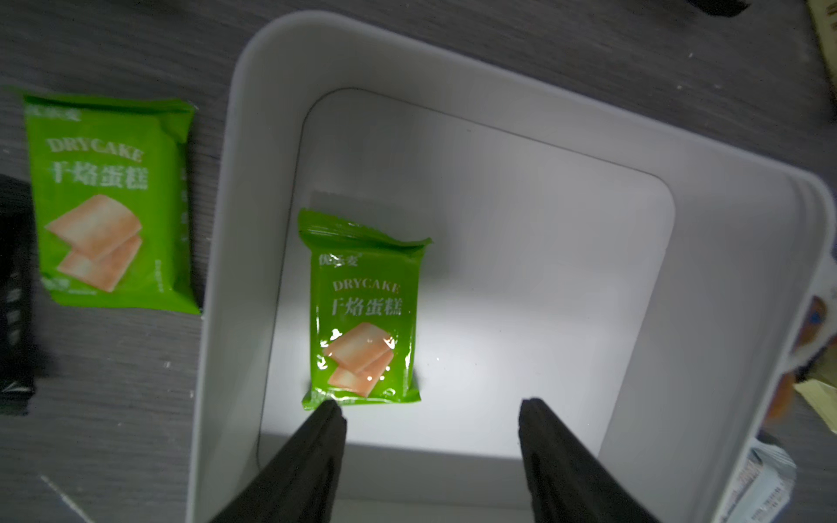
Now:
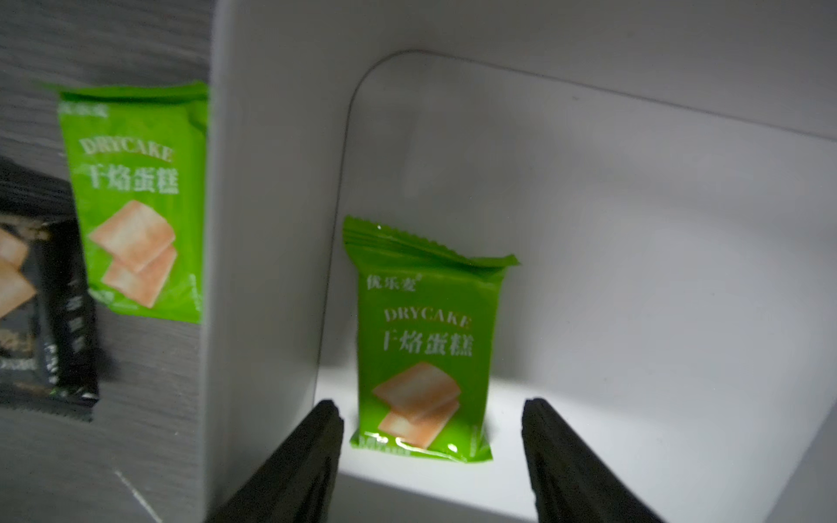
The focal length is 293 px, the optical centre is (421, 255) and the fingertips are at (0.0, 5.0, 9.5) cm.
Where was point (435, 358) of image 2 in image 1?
[374, 318]
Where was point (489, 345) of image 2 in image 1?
[415, 305]
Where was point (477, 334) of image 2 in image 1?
[405, 297]
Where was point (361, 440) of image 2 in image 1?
[312, 396]
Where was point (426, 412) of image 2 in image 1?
[367, 364]
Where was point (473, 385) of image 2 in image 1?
[403, 338]
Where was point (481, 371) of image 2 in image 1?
[409, 326]
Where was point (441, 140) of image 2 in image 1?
[377, 154]
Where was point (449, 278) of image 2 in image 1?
[383, 255]
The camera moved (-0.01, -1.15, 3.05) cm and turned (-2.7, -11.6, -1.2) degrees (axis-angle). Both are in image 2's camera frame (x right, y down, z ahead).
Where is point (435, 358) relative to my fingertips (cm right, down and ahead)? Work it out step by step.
Match in image 1: (374, 318)
Lens distortion: small
Corrected for the turn = (374, 318) rotated by (2.7, 11.6, 1.2) degrees = (433, 303)
Parallax in y = 303 - 358 = -55 px
Pixels from centre = 303 - 255 = 48 px
Depth = (focal length · move down - pixels from centre · move ahead) / parallax = (293 · (-1.15) - 48 · 3.05) / (-55) = (-336.95 - 146.4) / (-55) = -483.35 / (-55) = 8.8 cm
Right of the camera ≈ 0.4 cm
Down from the camera ≈ 2.9 cm
Offset = (right, down, depth) - fingertips = (0.4, 2.9, 8.8) - (0.0, 5.0, 9.5) = (0.4, -2.1, -0.7) cm
Would the fingertips close on that exact spot? no
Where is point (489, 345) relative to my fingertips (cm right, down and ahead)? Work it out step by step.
Match in image 1: (415, 305)
Lens distortion: small
Corrected for the turn = (415, 305) rotated by (2.7, 11.6, 1.2) degrees = (474, 292)
Parallax in y = 292 - 345 = -53 px
Pixels from centre = 292 - 255 = 37 px
Depth = (focal length · move down - pixels from centre · move ahead) / parallax = (293 · (-1.15) - 37 · 3.05) / (-53) = (-336.95 - 112.85) / (-53) = -449.8 / (-53) = 8.5 cm
Right of the camera = (x - centre x) · depth / focal length = (489 - 421) · 8.5 / 293 = 2.0 cm
Down from the camera = (y - centre y) · depth / focal length = (345 - 255) · 8.5 / 293 = 2.6 cm
Offset = (right, down, depth) - fingertips = (2.0, 2.6, 8.5) - (0.0, 5.0, 9.5) = (2.0, -2.4, -1.0) cm
Would the fingertips close on that exact spot? no
